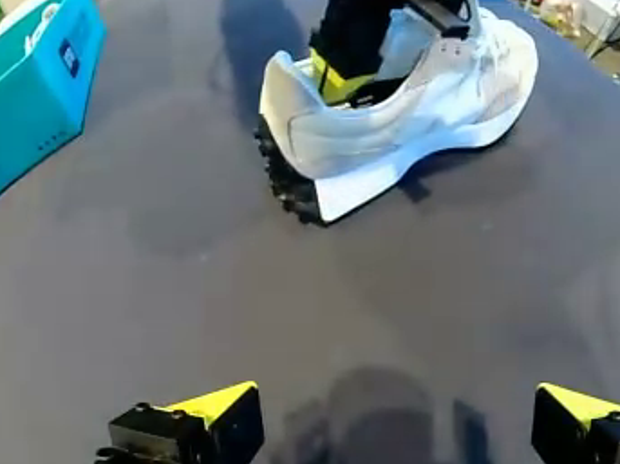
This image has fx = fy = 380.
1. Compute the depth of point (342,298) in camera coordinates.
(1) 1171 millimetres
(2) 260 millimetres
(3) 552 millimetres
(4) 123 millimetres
(2)
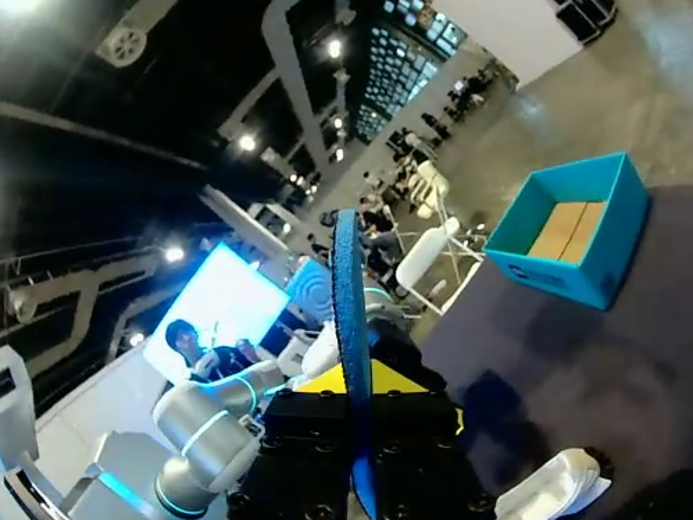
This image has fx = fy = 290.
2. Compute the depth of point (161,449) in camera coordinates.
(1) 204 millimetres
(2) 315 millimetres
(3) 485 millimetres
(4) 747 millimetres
(3)
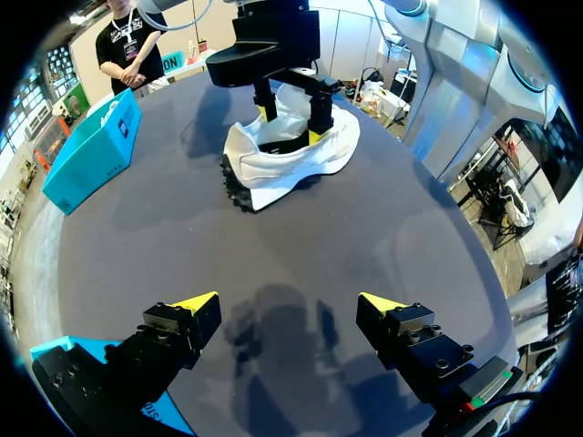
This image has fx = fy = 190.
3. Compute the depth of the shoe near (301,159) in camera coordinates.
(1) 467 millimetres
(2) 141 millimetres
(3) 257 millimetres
(3)
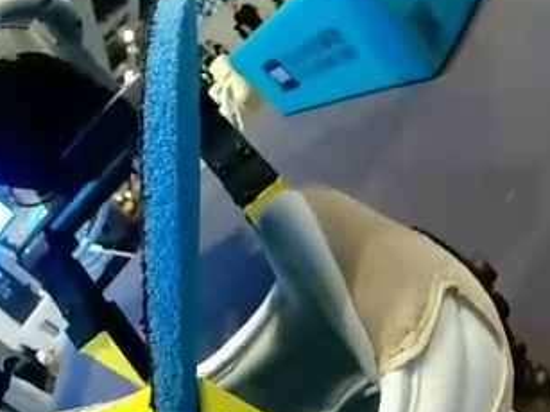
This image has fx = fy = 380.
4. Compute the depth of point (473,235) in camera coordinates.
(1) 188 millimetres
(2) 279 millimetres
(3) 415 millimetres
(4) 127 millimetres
(1)
